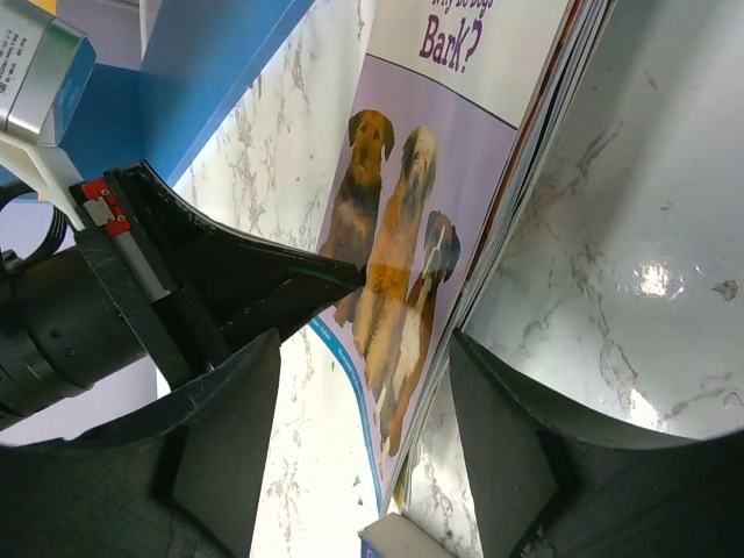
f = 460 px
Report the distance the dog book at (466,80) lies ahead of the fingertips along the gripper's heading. ~5.3 centimeters
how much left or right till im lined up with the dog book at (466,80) 3.2 centimeters to the right
